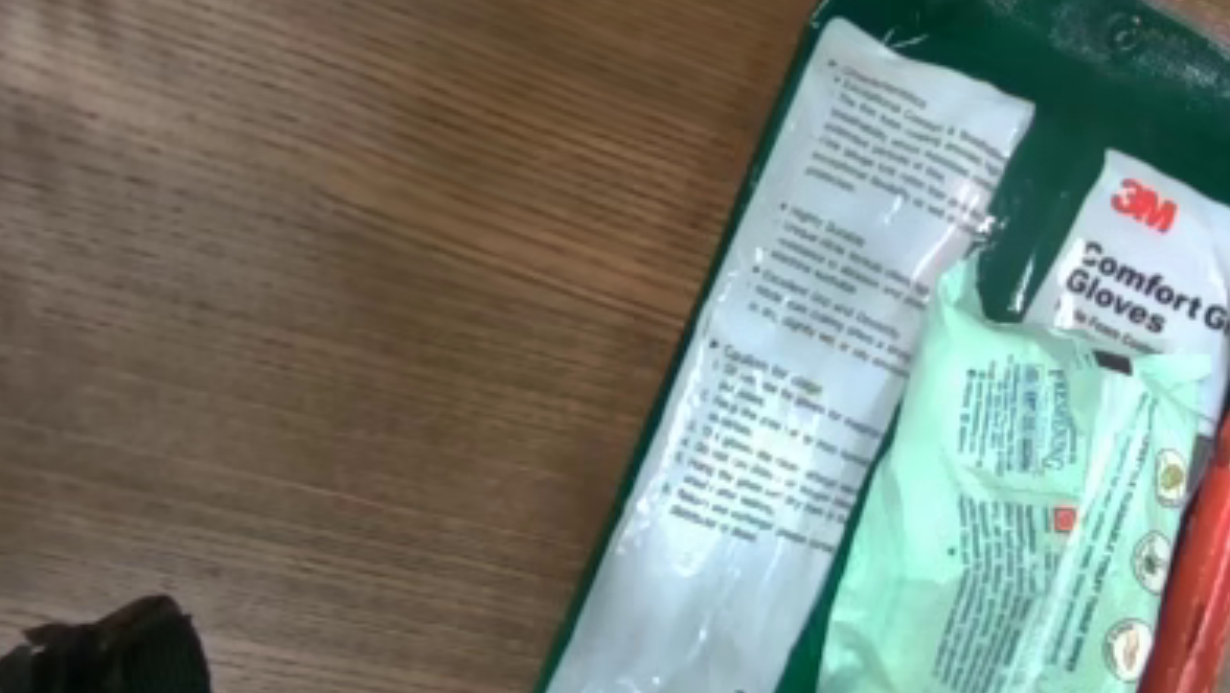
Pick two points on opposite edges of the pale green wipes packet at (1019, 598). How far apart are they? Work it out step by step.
Physical span ≈ 6.3 cm
Edges: (854, 548), (1151, 639)
Span in pixels = sqrt((1151 - 854)^2 + (639 - 548)^2) = 311 px
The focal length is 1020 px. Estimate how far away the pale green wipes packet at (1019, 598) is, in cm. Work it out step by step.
Distance = focal length * physical span / span in pixels = 1020 * 6.3 / 311 = 20.7 cm
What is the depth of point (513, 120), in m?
0.226
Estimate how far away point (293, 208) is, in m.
0.219
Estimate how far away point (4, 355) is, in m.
0.209
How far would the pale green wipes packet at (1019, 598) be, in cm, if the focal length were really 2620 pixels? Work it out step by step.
Distance = focal length * physical span / span in pixels = 2620 * 6.3 / 311 = 53.1 cm
